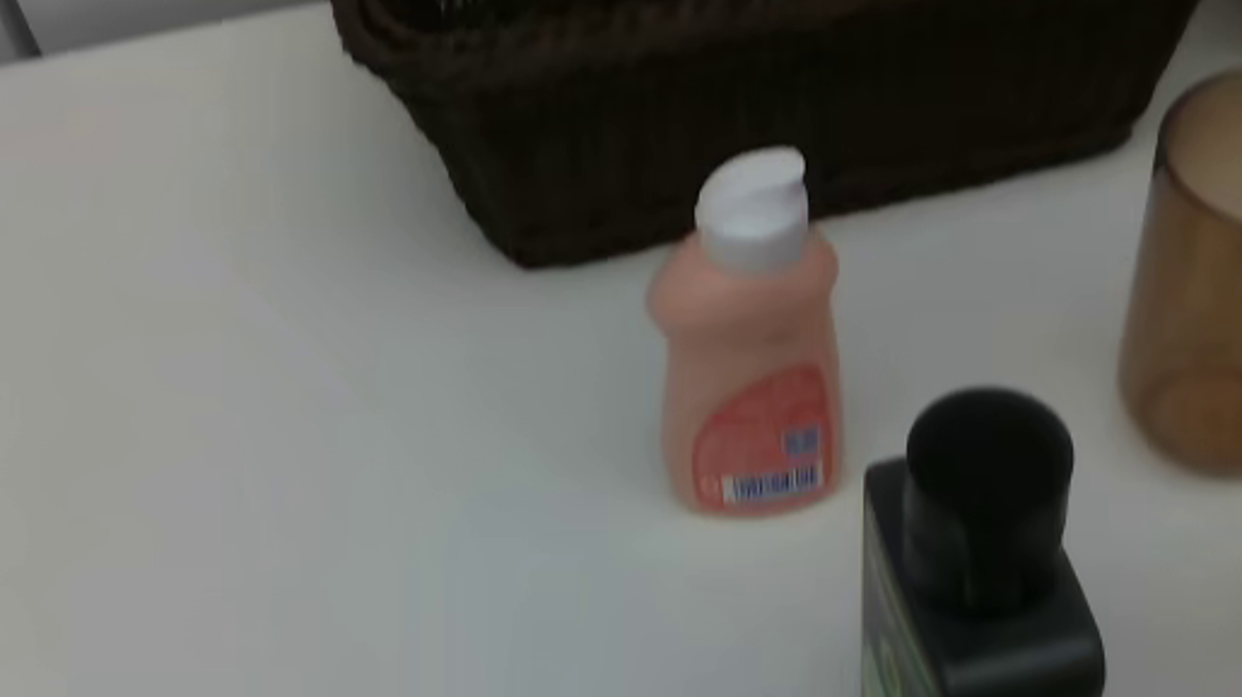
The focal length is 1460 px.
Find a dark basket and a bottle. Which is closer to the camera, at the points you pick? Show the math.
Dark basket: at (580, 85), depth: about 45.8 cm
Bottle: at (982, 645), depth: about 29.4 cm
Compare the depths: 29.4 < 45.8
Closer: bottle
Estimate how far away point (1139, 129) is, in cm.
55.8
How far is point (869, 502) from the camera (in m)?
0.331
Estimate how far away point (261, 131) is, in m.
0.582
